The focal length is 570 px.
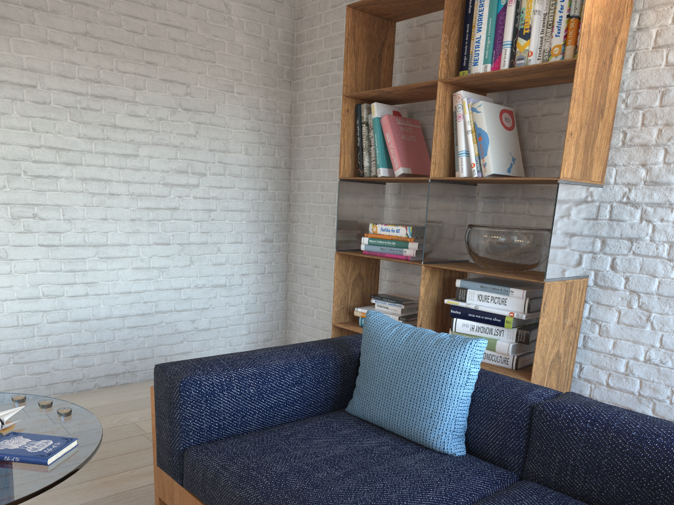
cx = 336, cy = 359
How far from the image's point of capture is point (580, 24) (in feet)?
7.13

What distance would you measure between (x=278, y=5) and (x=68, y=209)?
1.94 metres

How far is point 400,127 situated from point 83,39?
1777 mm

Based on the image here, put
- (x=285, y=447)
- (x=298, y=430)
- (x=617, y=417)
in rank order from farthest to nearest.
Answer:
1. (x=298, y=430)
2. (x=285, y=447)
3. (x=617, y=417)

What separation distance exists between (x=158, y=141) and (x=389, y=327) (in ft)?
7.37

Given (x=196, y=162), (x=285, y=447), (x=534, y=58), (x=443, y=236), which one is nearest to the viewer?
(x=285, y=447)

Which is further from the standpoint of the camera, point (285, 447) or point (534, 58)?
point (534, 58)

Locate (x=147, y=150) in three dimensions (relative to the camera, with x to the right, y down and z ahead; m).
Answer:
(-1.14, -1.26, 3.45)

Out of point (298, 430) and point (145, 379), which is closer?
point (298, 430)

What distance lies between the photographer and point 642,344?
247 cm

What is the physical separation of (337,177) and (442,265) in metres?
1.34

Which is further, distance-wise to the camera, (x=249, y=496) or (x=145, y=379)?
(x=145, y=379)

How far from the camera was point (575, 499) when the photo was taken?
1655 mm

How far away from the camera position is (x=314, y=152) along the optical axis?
12.9 feet

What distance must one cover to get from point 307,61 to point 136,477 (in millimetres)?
2942

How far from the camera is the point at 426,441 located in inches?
74.8

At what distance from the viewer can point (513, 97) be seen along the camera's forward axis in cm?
276

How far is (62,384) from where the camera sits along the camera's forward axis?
3.45 m

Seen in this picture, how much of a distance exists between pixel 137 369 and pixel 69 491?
4.79ft

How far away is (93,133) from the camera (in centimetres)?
323

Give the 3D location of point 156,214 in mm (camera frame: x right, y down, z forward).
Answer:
(-1122, -907, 3577)

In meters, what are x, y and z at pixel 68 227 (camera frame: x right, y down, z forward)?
(-1.53, -0.75, 3.27)

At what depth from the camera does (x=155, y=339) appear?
3.77m
